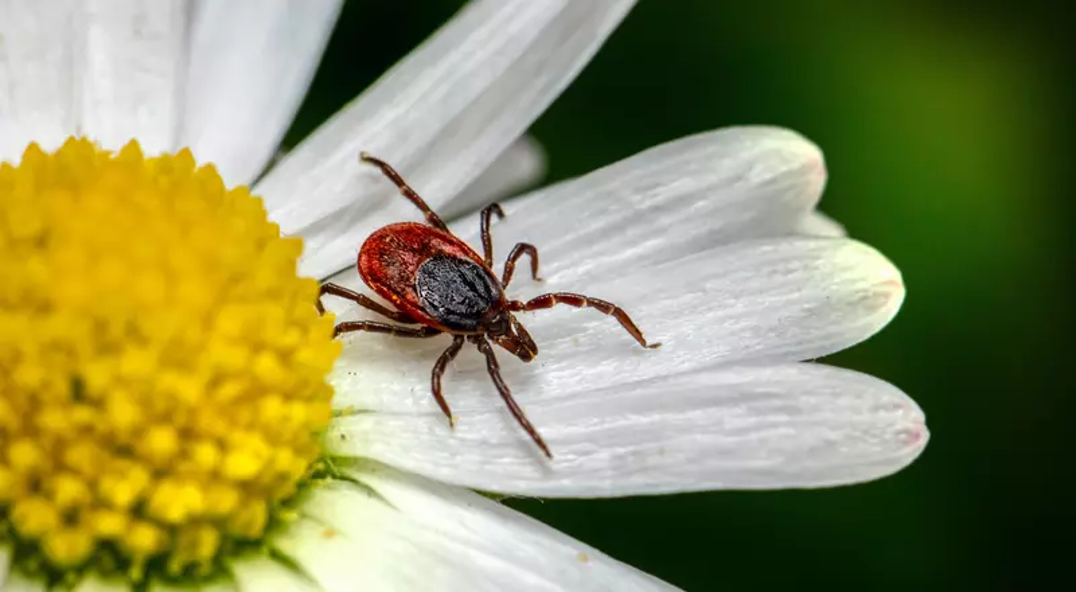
How far off is the white petal at [663, 437] from whoever took this picture?
a) 6.4 cm
b) 3.6 cm
b)
The white petal at [663, 437]: how long?
1.0 cm
If I'm looking through this camera, how far away is the tick at [455, 295]?
a) 7.2 cm
b) 2.2 cm
c) 13.2 cm
d) 4.0 cm
d)
